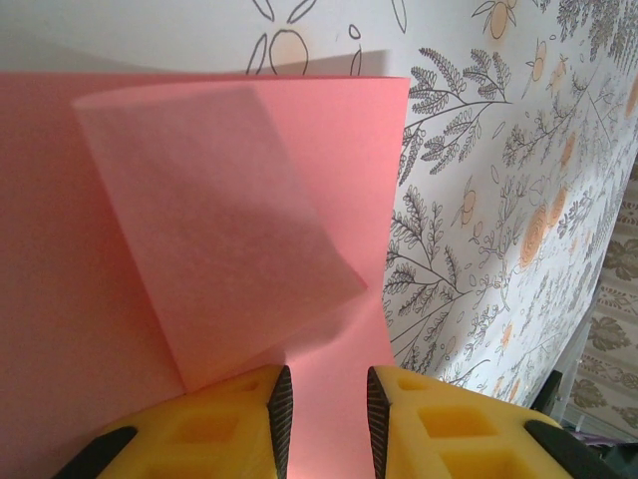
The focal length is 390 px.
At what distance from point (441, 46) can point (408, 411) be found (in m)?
0.09

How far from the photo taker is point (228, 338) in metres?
0.08

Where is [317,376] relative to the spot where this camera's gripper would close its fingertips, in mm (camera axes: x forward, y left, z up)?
(9, 3, -2)

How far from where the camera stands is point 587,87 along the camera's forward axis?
221mm

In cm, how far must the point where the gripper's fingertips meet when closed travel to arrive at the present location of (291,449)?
2.6

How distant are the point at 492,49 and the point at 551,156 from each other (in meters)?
0.11

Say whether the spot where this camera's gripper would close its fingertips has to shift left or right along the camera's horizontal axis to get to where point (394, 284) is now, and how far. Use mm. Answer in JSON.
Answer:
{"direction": "right", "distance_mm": 21}

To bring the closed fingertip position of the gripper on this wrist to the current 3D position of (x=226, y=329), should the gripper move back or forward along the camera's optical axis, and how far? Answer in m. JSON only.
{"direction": "back", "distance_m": 0.018}

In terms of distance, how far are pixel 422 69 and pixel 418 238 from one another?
0.05 m

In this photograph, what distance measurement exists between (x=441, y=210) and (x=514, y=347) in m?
0.19

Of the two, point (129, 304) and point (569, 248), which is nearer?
point (129, 304)

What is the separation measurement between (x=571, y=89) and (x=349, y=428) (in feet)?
0.66

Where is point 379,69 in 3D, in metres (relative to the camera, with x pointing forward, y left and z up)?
(0.089, -0.013, 0.039)

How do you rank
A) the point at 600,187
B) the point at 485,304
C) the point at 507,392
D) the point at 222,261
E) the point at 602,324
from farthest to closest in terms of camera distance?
the point at 602,324
the point at 600,187
the point at 507,392
the point at 485,304
the point at 222,261

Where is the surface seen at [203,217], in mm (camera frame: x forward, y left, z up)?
(65, 20, 4)

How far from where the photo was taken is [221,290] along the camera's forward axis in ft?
0.24

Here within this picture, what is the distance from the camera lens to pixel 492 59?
128 mm

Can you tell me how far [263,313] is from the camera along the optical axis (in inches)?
3.21

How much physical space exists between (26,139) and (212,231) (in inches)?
1.13

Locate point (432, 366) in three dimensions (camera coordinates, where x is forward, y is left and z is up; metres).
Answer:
(0.168, -0.048, -0.055)

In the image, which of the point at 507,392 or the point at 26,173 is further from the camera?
the point at 507,392

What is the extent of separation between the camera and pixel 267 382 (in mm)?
79

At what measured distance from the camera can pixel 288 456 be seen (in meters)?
0.10

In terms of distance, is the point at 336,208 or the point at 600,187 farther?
the point at 600,187

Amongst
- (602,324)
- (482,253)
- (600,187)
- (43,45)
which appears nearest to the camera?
(43,45)

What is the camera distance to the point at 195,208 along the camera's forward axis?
0.06 m

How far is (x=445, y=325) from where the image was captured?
0.17m
